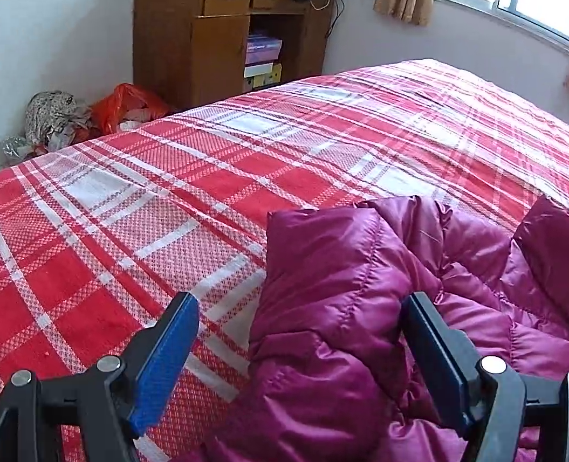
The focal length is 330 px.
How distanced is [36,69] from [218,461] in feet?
5.467

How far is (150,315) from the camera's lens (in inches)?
5.45

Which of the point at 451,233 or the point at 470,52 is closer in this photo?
the point at 451,233

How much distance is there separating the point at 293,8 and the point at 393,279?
69.75 inches

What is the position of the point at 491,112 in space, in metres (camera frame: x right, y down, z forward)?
(0.429, -0.240, 0.558)

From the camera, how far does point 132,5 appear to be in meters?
1.226

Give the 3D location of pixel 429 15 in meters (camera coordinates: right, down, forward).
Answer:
(0.807, -1.193, 1.430)

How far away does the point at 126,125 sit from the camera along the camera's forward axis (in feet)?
4.160

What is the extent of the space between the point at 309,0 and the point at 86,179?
5.648ft

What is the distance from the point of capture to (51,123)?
3.684ft

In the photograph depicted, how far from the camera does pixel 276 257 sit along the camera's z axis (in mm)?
148

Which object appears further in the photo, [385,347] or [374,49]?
[374,49]

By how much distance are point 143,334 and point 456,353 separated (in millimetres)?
88

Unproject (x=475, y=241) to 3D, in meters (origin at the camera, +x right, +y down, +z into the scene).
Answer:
(0.114, 0.008, 0.175)

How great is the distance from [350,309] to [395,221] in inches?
2.80

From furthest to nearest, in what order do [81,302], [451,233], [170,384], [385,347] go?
[451,233] > [81,302] > [385,347] > [170,384]

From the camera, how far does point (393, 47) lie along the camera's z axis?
168.0cm

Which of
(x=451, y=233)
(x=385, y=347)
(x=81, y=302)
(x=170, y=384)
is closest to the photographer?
(x=170, y=384)

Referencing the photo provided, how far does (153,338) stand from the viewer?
0.283 ft

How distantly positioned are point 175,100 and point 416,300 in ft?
4.997

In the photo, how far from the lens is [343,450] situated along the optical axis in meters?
0.087

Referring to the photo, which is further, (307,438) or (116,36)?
(116,36)

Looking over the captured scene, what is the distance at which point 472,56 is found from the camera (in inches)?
56.88
